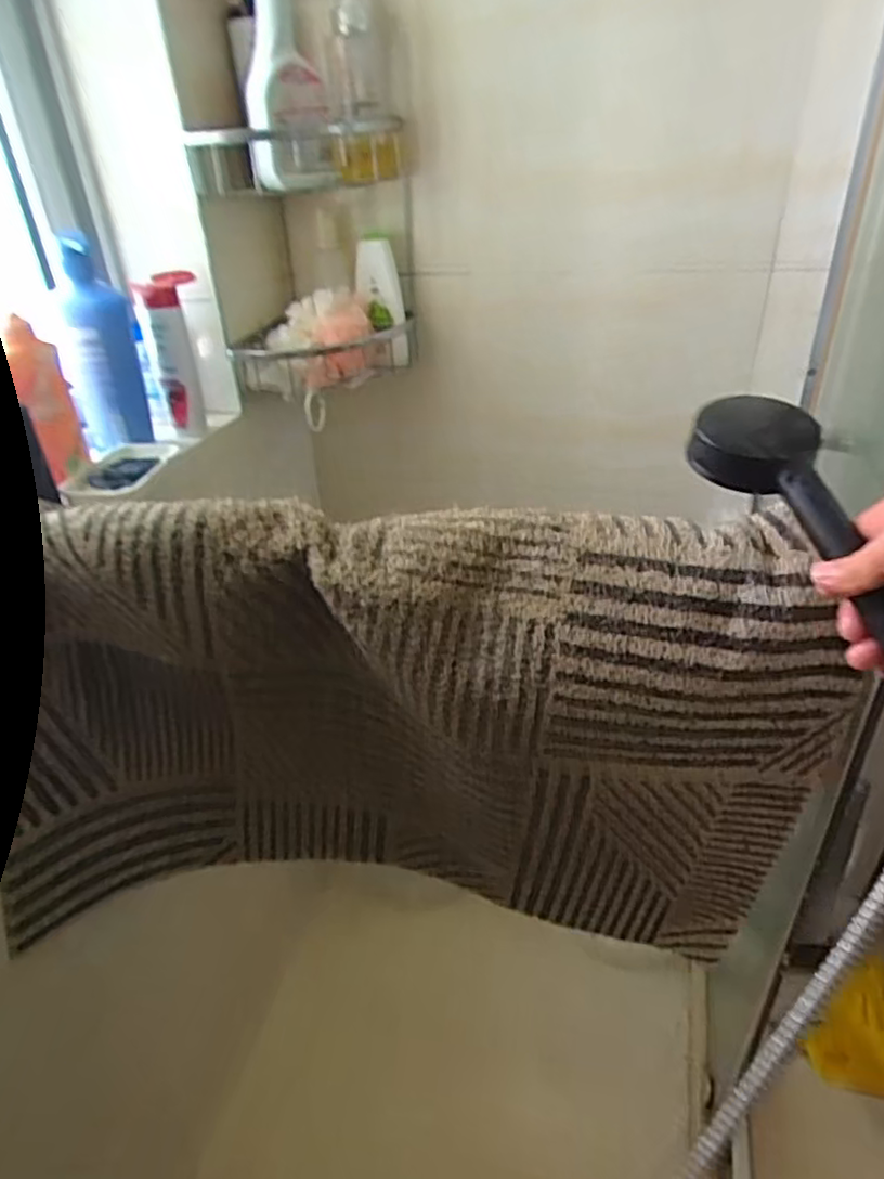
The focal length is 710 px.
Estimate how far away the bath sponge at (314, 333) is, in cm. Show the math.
Edge pixels: (268, 335), (373, 334)
Physical span: about 13.7 cm
Span in the image = sqrt((373 - 268)^2 + (335 - 334)^2) = 105 px
Depth = focal length * physical span / span in the image = 710 * 13.7 / 105 = 92.6 cm
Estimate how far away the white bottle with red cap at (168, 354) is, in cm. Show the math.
Edge pixels: (155, 273), (203, 435)
Physical span: about 20.5 cm
Span in the image = sqrt((203 - 155)^2 + (435 - 273)^2) = 169 px
Depth = focal length * physical span / span in the image = 710 * 20.5 / 169 = 86.1 cm
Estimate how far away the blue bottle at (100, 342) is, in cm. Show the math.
Edge pixels: (76, 233), (119, 448)
Physical span: about 24.2 cm
Span in the image = sqrt((119 - 76)^2 + (448 - 233)^2) = 219 px
Depth = focal length * physical span / span in the image = 710 * 24.2 / 219 = 78.5 cm
